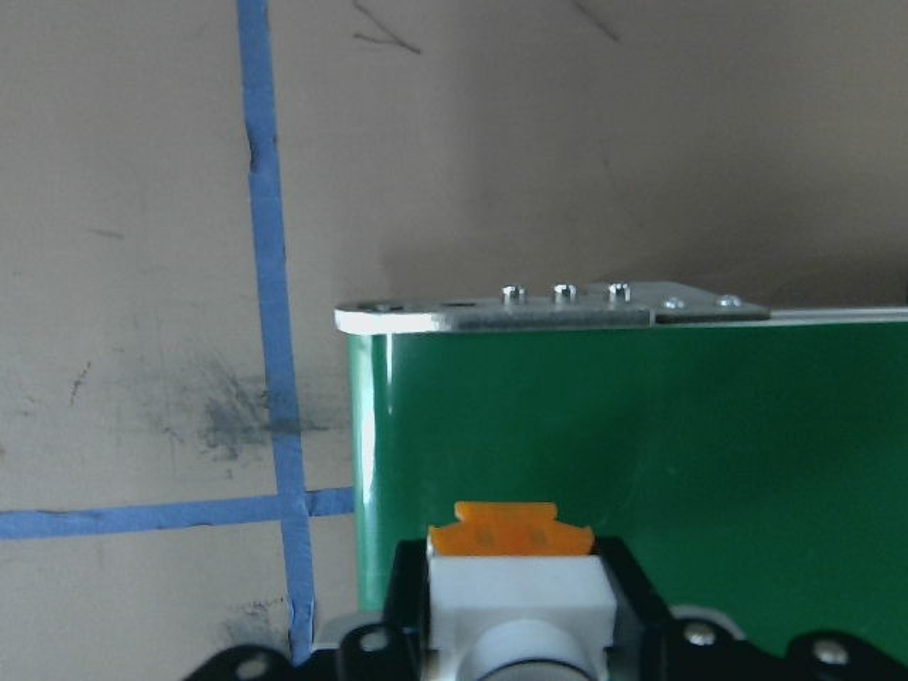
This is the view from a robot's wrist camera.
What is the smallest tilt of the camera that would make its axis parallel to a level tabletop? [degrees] Approximately 79 deg
